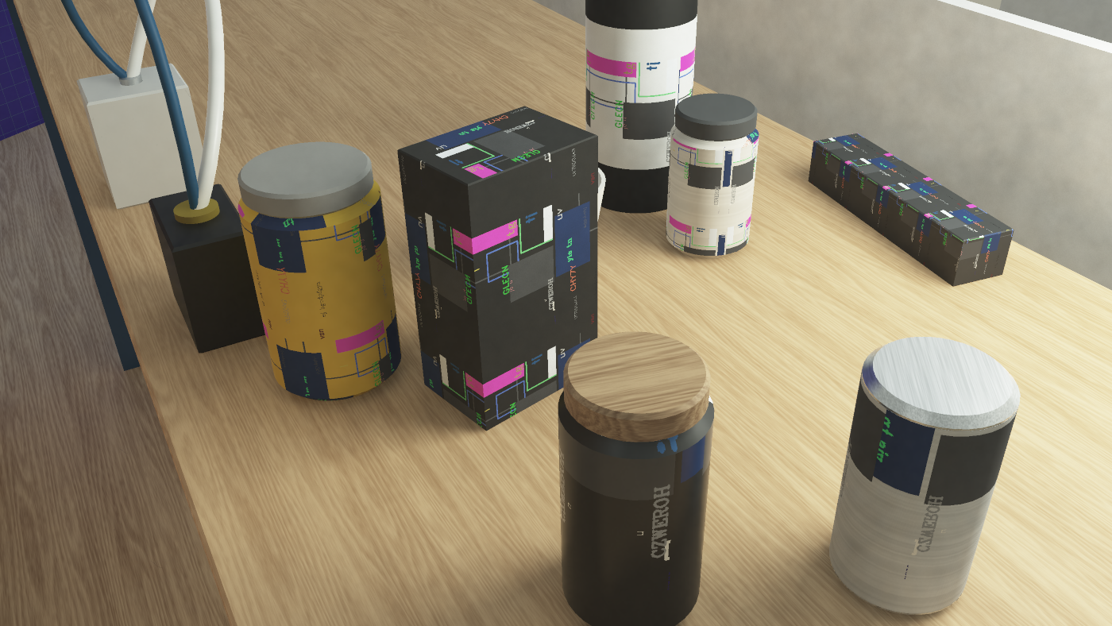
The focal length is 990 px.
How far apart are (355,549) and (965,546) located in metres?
0.300

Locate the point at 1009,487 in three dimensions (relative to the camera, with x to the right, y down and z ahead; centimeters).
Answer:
(25.1, 9.6, 54.8)

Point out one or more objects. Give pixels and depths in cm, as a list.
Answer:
- jar (634, 478): 40.8 cm

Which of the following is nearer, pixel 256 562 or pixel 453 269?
pixel 256 562

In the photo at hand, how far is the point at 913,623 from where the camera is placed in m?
0.472

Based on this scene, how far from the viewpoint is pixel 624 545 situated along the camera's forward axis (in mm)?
430

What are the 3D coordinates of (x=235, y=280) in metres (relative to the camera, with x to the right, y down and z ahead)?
(-0.213, -0.021, 0.658)

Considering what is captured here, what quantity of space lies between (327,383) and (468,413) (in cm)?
8.9

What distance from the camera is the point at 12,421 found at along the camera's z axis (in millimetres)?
2012

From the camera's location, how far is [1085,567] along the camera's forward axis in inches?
19.64

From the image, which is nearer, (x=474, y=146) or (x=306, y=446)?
(x=474, y=146)

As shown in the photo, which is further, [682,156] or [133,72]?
[133,72]

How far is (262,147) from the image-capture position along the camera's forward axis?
0.965m

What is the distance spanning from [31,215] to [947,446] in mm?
2902

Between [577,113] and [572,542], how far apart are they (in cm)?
64.9

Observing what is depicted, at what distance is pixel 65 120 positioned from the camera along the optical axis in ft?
3.396

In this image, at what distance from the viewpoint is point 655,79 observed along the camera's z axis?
77.0 cm

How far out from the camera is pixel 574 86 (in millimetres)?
1087
